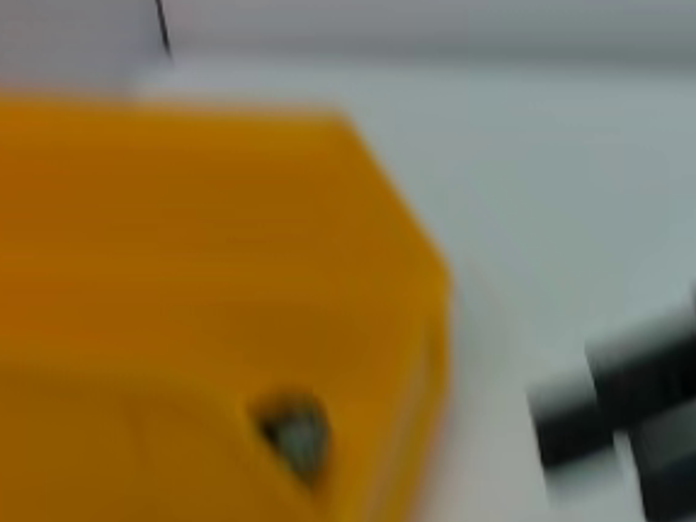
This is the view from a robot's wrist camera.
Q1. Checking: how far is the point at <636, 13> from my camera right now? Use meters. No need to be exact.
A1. 0.77 m

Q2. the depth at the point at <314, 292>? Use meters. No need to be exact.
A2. 0.53 m

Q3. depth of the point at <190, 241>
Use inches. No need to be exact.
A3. 21 in

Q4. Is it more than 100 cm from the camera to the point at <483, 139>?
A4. nope

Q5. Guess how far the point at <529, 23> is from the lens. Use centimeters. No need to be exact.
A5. 79 cm

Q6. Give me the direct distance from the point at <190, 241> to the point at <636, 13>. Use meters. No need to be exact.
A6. 0.34 m

